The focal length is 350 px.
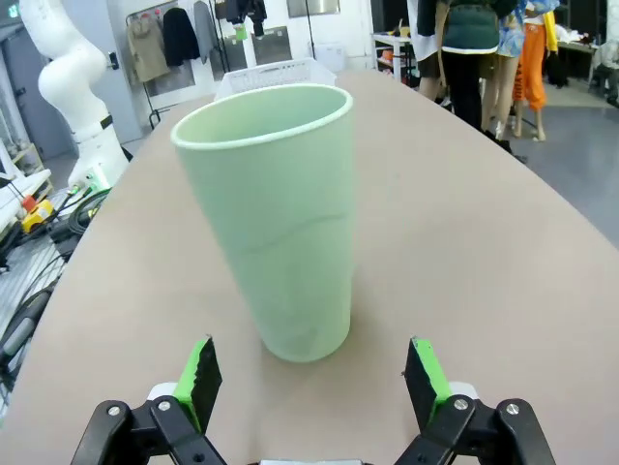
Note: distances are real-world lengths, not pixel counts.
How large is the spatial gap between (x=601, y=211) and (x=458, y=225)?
2.034 m

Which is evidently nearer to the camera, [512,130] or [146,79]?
[512,130]

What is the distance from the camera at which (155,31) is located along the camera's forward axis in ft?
9.881

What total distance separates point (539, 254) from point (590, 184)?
2.307 meters

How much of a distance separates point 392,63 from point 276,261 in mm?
3161

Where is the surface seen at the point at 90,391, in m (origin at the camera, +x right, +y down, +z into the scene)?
(-0.173, 0.116, 0.223)

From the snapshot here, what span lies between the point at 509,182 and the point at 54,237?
887 mm

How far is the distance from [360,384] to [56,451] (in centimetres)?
23.3

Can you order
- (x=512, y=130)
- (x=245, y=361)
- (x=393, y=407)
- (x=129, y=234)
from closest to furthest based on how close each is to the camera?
1. (x=393, y=407)
2. (x=245, y=361)
3. (x=129, y=234)
4. (x=512, y=130)

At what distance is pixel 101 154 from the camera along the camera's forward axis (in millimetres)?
755

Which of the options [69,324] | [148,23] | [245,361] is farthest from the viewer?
[148,23]

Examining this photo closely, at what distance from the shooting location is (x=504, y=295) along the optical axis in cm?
24.7

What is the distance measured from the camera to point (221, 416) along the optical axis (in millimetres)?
205

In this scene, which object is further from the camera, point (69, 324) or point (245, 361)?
point (69, 324)

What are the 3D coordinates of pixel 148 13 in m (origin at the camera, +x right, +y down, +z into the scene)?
(-1.731, -2.489, 2.916)

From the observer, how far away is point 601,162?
2007 mm

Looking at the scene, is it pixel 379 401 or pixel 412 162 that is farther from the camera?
pixel 412 162

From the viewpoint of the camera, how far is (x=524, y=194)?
1.143 ft

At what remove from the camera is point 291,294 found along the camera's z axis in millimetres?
181

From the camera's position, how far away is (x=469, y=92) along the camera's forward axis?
1.690 m

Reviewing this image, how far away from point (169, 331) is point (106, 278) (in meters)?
0.125

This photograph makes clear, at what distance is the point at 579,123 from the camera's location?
258.5cm

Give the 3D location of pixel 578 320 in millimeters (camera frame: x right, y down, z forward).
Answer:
(209, 58, 212)
